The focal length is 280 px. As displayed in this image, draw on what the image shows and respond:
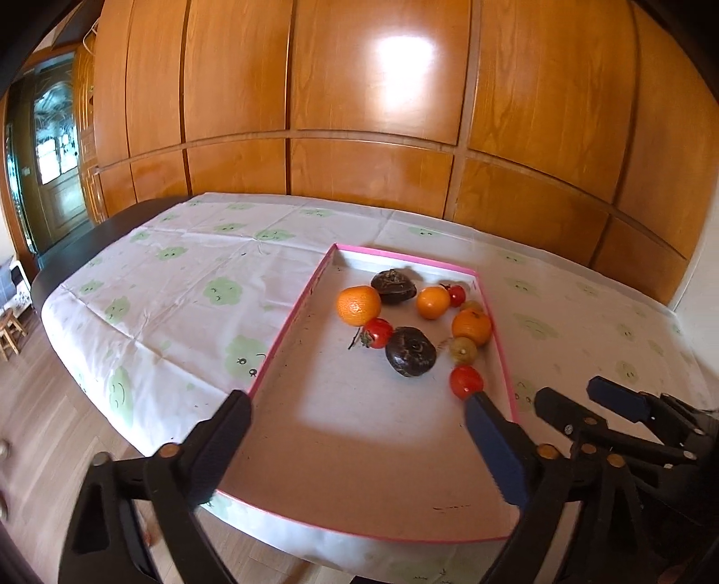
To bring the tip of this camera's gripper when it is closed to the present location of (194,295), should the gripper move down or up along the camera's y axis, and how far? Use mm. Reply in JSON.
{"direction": "up", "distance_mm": 56}

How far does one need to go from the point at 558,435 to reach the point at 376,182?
1.827ft

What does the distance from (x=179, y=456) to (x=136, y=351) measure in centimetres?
23.4

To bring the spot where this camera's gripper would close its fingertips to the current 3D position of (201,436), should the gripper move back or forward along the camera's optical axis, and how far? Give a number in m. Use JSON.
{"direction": "back", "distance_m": 0.057}

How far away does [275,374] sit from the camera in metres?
0.21

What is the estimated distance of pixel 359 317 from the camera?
0.24m

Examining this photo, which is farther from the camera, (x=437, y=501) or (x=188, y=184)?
(x=188, y=184)

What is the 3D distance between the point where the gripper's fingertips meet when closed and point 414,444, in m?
0.09

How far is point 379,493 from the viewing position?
0.15 meters

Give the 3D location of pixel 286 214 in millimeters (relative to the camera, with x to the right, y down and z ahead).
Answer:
(-136, -187, 492)

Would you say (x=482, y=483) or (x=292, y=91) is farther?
(x=292, y=91)

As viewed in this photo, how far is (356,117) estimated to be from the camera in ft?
1.54

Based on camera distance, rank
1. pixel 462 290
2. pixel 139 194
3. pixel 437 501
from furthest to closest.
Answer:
1. pixel 139 194
2. pixel 462 290
3. pixel 437 501

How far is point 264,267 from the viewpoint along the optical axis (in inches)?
13.65

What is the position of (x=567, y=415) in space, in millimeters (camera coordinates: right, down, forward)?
(109, 53, 105)

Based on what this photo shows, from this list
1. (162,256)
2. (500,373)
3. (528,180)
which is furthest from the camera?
(528,180)

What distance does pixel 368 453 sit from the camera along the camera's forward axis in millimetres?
172

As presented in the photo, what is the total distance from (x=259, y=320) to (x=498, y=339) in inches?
9.18

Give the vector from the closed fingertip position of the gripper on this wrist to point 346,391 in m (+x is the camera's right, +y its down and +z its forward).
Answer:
(-0.009, 0.026, 0.080)

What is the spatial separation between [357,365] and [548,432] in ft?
0.61

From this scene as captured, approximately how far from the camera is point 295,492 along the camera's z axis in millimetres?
145

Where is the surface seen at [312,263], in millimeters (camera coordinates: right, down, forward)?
(-59, -66, 359)

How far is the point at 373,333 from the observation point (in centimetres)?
23.5

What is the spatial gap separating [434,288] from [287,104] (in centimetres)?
54.8

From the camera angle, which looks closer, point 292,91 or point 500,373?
point 500,373

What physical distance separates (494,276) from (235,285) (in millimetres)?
364

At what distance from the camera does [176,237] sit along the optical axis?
0.43 m
